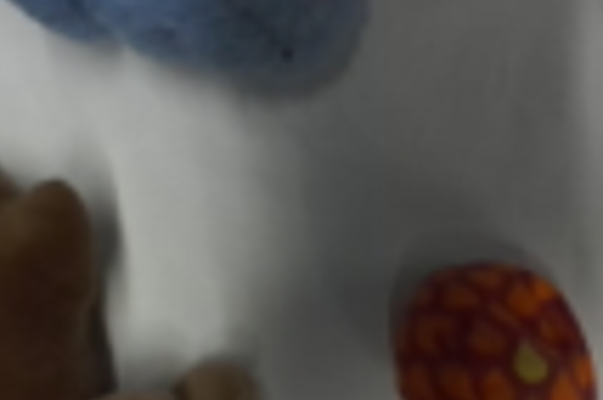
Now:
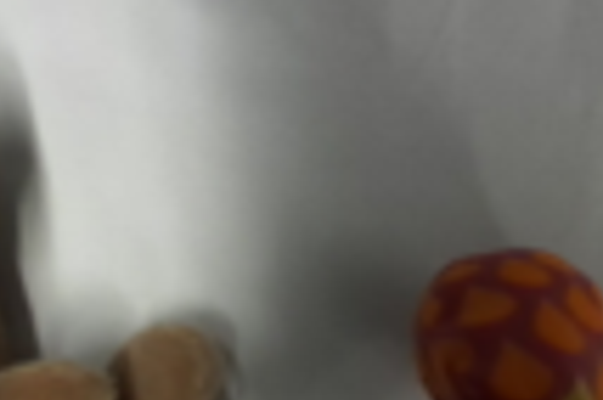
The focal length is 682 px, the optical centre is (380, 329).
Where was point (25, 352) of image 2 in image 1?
[108, 380]
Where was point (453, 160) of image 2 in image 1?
[428, 240]
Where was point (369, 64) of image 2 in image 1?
[366, 172]
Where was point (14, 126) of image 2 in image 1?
[106, 216]
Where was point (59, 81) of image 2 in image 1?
[140, 184]
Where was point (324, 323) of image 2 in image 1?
[331, 359]
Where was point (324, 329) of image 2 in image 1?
[331, 363]
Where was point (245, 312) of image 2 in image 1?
[272, 350]
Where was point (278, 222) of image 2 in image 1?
[299, 284]
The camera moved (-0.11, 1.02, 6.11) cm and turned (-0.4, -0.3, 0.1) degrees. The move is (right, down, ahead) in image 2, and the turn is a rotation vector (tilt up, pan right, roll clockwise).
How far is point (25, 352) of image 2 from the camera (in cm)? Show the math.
Same point in image 1: (108, 380)
Lens distortion: small
Without the rotation = (108, 380) rotated by (0.4, 0.3, -0.1) degrees = (112, 376)
Shift in x = 112 - 25 = 87 px
Pixels from centre = 112 - 380 = -268 px
Depth = (focal length · move right - pixels from centre · move ahead) / shift = (682 · (-0.11) - (-268) · 6.11) / 87 = (-75.02 - (-1637.48)) / 87 = 1562.46 / 87 = 18.0 cm
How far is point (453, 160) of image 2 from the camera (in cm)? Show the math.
Same point in image 1: (428, 240)
Lens distortion: small
Without the rotation = (428, 240) rotated by (0.4, 0.3, -0.1) degrees = (431, 235)
Shift in y = 235 - 160 = 75 px
Pixels from centre = 235 - 329 = -94 px
Depth = (focal length · move down - pixels from centre · move ahead) / shift = (682 · 1.02 - (-94) · 6.11) / 75 = (695.64 - (-574.34)) / 75 = 1269.98 / 75 = 16.9 cm
